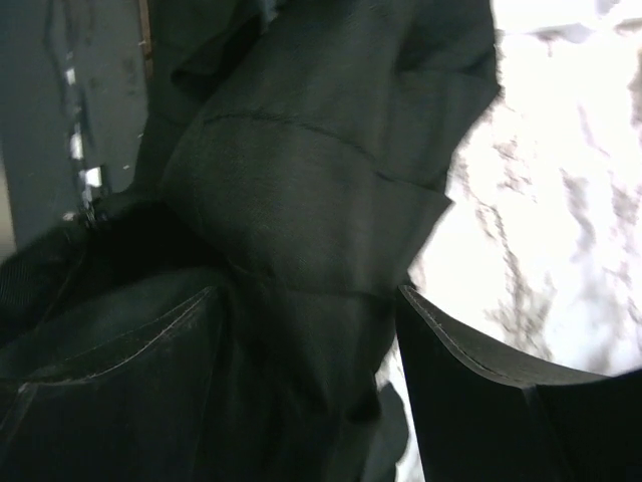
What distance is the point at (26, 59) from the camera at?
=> 0.331 metres
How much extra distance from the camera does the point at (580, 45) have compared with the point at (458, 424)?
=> 0.342 metres
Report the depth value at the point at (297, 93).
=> 0.120 metres
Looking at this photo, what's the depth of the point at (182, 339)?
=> 0.105 metres
